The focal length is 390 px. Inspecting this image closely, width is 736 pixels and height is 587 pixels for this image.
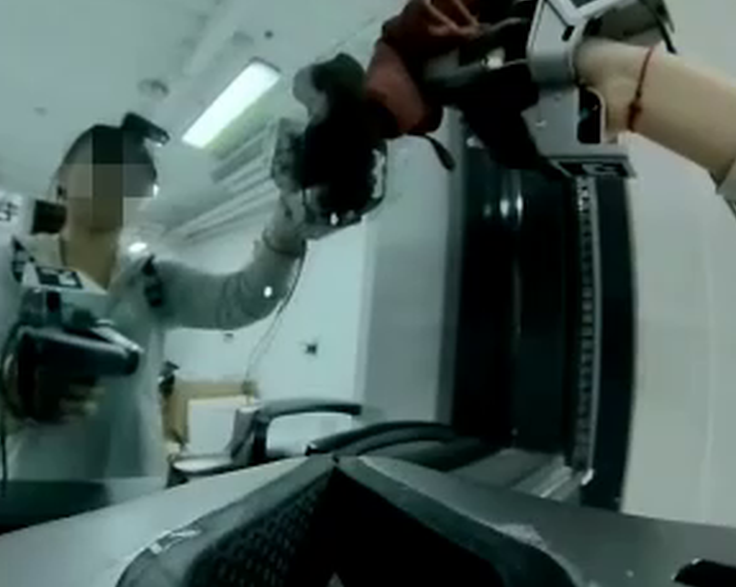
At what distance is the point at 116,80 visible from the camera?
2182 millimetres

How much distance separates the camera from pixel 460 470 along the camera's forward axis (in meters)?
0.367

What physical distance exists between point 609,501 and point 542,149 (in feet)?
1.388

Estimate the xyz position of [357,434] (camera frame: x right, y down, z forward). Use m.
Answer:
(-0.005, 0.086, 0.231)

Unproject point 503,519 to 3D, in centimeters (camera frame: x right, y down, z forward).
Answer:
(2.6, 4.3, 6.8)

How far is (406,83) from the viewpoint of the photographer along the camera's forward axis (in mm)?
283

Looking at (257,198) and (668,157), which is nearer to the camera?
(668,157)

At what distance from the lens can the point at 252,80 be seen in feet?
6.306

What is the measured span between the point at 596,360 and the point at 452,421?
0.212m

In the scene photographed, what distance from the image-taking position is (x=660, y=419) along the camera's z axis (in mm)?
408

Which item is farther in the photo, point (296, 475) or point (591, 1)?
point (591, 1)

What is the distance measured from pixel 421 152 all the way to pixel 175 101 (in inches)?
100.57

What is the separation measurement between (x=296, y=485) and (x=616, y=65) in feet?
0.925

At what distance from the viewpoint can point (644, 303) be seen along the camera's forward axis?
440 millimetres

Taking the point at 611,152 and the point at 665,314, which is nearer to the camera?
the point at 611,152

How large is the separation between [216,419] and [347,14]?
3133mm

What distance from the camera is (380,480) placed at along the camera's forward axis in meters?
0.096

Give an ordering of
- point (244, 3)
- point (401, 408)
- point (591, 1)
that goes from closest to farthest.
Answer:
point (591, 1) → point (401, 408) → point (244, 3)

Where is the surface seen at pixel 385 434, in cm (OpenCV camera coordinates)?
(1.2, 9.0, 24.1)

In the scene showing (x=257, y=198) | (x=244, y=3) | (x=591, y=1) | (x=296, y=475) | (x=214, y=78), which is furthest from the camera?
(x=257, y=198)

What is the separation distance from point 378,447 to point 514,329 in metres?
0.311

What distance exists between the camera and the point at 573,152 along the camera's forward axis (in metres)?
0.222

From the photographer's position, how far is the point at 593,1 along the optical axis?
7.32 inches
